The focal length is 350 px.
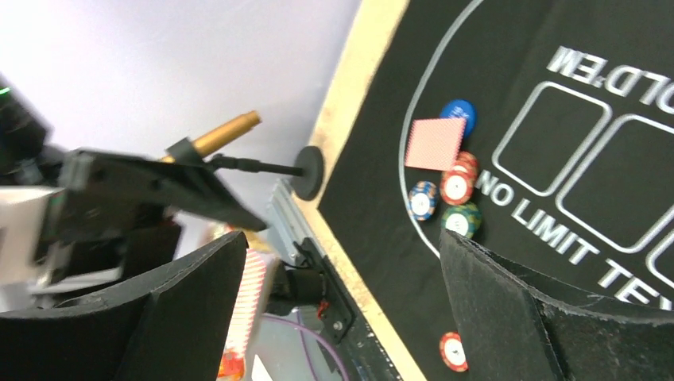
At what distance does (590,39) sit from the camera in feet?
0.986

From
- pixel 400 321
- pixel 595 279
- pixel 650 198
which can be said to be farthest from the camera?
pixel 400 321

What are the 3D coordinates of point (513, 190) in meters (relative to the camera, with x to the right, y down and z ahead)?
(0.172, -0.005, 0.348)

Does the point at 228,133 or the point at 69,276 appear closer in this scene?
the point at 69,276

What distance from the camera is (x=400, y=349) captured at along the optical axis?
45.4 cm

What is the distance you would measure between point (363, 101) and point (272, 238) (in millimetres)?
405

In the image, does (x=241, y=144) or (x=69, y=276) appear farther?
(x=241, y=144)

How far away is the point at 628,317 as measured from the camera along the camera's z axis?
0.201 feet

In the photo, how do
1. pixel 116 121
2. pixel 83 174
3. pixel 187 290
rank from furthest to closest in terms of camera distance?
pixel 116 121 → pixel 83 174 → pixel 187 290

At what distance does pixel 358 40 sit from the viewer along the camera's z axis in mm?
596

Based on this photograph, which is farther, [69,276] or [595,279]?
[595,279]

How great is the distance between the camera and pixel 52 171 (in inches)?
9.87

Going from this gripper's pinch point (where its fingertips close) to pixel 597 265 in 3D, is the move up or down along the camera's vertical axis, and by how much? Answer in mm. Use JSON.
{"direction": "down", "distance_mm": 32}

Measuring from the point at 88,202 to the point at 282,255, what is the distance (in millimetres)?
553

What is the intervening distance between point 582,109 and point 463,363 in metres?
0.276

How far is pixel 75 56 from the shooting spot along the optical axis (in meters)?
0.517

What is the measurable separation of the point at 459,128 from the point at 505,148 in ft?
0.195

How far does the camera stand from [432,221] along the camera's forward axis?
1.406 feet

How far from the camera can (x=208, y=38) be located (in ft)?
1.903

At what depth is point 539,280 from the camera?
3.59 inches

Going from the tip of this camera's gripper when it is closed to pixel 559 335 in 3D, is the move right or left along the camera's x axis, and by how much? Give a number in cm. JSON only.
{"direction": "right", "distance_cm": 4.4}

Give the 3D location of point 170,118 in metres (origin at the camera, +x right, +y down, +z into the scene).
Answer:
(-0.316, -0.140, 0.627)

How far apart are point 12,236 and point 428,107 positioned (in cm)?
41.8

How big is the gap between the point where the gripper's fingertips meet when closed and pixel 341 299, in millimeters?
432

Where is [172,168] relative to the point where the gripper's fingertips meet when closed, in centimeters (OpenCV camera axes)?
(-12.4, -4.6, 10.5)

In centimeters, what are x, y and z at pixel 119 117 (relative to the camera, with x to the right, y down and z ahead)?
(-38.6, -13.5, 59.0)

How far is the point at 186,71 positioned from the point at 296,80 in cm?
20.3
